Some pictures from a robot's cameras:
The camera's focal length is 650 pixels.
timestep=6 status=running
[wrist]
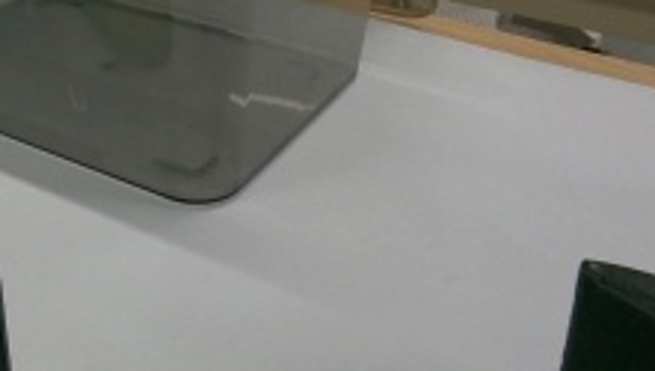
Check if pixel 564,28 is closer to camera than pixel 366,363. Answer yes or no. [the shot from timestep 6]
No.
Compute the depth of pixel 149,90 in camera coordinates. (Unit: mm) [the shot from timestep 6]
About 223mm.
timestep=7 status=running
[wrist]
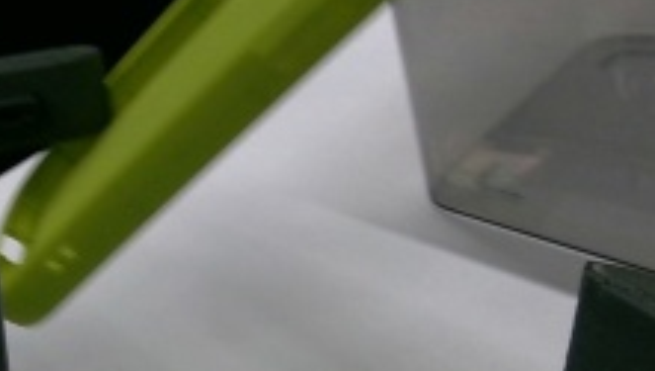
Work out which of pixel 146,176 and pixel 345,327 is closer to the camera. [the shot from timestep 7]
Pixel 146,176.
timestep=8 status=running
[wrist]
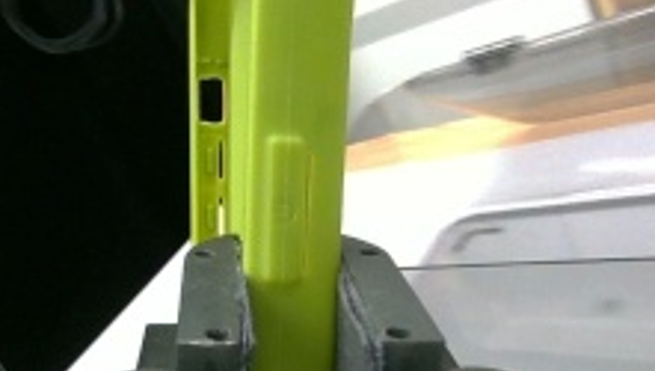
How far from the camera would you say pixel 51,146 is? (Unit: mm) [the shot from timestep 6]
About 258mm.
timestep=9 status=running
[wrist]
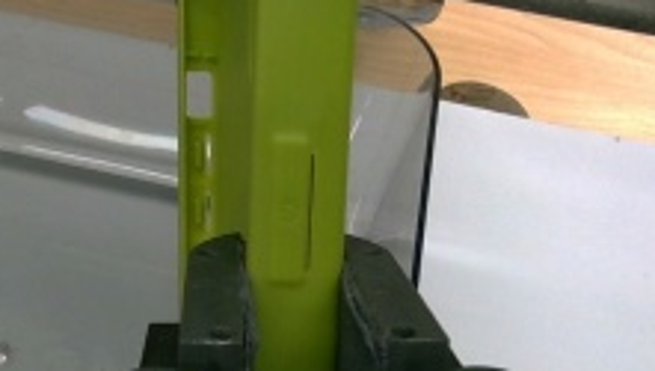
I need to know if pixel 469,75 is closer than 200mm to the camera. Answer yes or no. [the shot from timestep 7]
No.
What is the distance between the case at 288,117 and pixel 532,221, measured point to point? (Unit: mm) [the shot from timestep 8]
About 330mm.
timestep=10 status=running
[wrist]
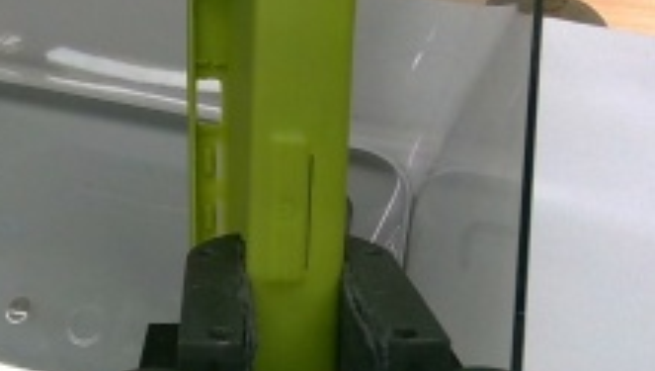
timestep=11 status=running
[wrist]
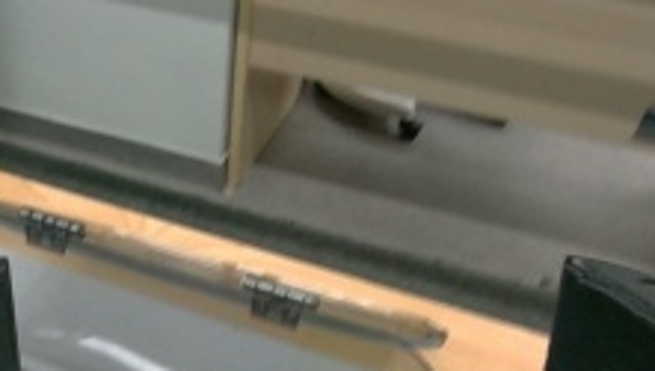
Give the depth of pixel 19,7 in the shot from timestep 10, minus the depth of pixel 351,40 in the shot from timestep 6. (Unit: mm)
-77mm.
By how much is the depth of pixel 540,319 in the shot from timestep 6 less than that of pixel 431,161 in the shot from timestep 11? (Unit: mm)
1642mm.
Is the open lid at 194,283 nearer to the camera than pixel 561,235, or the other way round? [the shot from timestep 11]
The open lid at 194,283.
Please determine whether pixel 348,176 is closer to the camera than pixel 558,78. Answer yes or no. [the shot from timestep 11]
No.
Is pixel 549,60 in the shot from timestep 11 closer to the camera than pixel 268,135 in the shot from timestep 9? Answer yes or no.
No.
